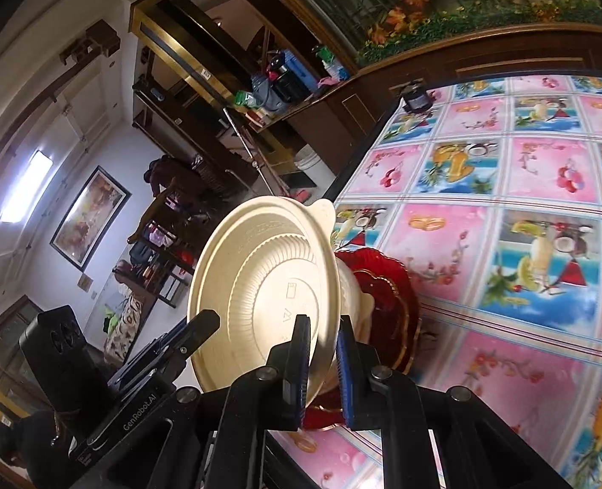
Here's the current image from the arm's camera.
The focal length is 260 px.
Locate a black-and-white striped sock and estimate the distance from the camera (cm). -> I can't tell, because I don't see any black-and-white striped sock.
Point <456, 207>: more than 41 cm from the lens or not? -> No.
